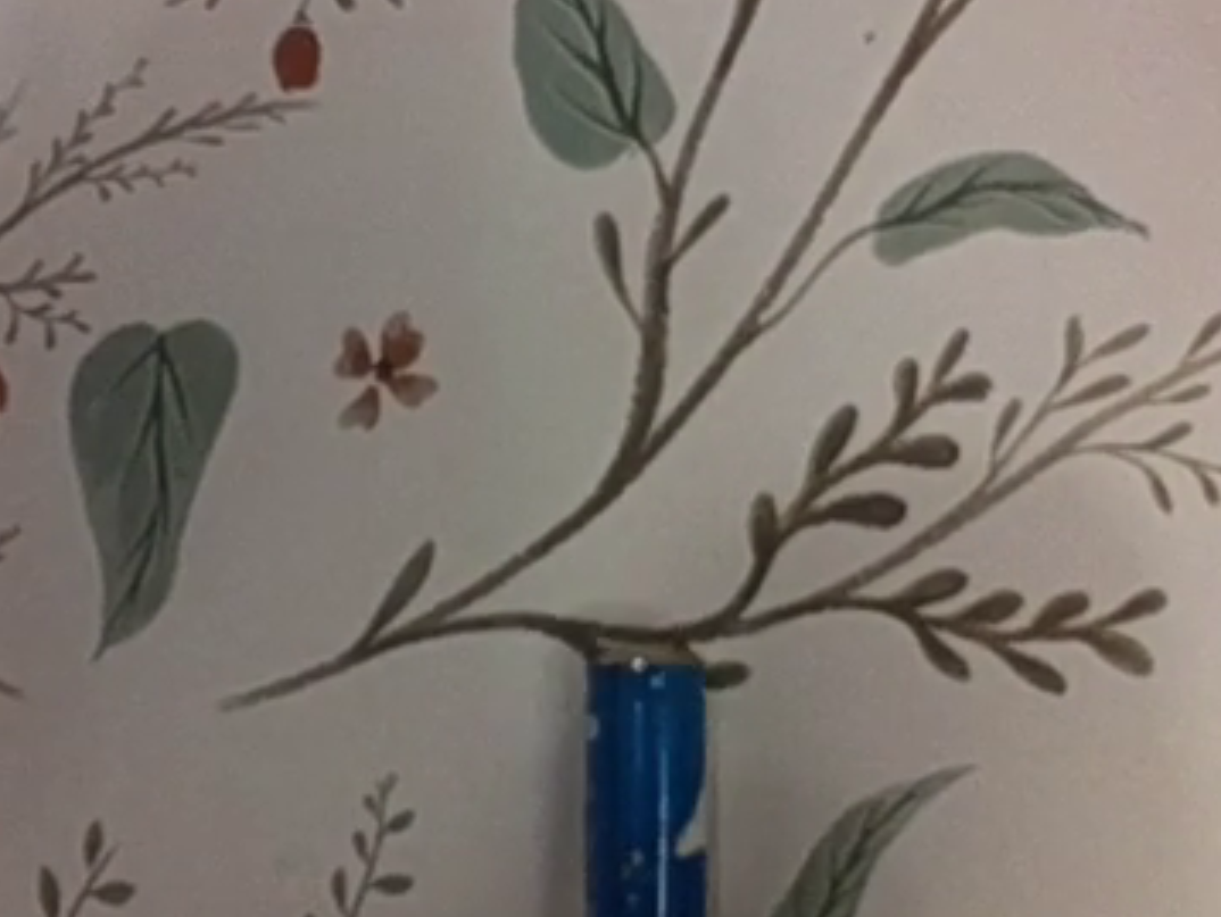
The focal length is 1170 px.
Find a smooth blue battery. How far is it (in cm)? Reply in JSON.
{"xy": [646, 813], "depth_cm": 9.4}
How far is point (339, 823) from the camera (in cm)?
10.2
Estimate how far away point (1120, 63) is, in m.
0.111
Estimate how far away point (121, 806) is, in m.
0.104
